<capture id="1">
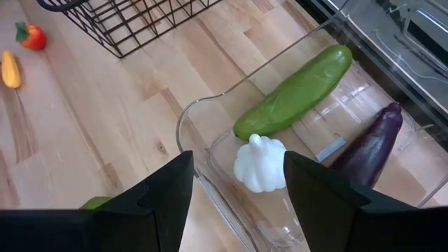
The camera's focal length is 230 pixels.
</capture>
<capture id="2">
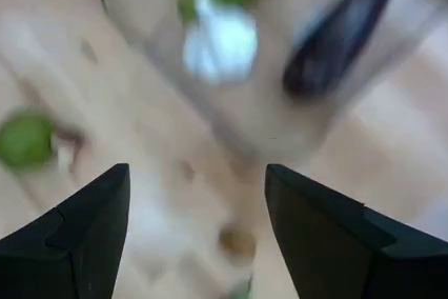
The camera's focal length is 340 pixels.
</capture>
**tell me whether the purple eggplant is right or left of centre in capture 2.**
right

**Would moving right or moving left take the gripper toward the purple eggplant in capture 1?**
right

